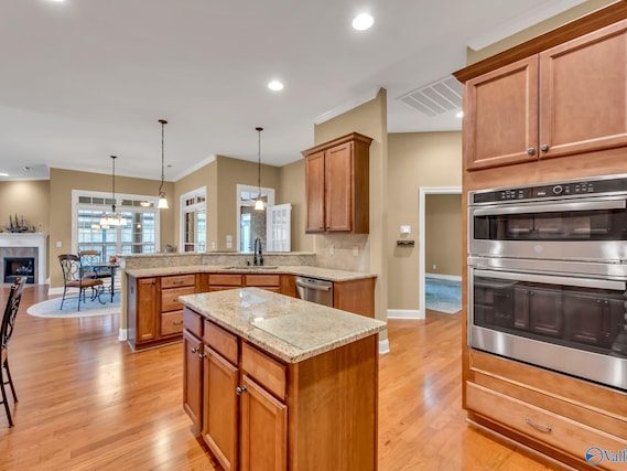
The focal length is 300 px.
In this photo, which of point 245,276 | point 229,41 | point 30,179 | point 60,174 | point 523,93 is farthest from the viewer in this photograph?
point 30,179

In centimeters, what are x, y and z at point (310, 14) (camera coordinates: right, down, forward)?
(-3, -170, 228)

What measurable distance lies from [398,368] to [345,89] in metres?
3.13

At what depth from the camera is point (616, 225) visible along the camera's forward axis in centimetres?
157

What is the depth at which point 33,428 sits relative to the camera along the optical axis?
6.55 ft

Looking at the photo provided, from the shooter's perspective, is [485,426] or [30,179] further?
[30,179]

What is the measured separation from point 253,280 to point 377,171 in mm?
2072

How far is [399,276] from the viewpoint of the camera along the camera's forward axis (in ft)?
16.1

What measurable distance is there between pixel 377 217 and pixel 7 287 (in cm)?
961

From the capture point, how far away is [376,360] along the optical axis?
4.85 ft

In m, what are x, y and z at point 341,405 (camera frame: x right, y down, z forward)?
(0.12, 0.75, 1.32)

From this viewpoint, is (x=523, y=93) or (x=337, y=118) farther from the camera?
(x=337, y=118)

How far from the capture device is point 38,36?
2.40m

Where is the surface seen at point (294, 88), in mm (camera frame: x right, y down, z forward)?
(-225, -1699, 3427)

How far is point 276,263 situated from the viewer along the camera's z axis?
14.9 feet

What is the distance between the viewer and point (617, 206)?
5.08ft

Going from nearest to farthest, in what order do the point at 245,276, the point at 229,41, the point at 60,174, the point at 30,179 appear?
the point at 229,41 → the point at 245,276 → the point at 60,174 → the point at 30,179

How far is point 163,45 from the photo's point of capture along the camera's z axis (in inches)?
101

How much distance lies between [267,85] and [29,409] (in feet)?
12.1

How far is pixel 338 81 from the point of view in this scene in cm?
328

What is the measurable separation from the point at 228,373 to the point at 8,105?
4749mm

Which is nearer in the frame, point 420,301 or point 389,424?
point 389,424

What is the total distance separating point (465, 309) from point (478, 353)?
0.95 ft
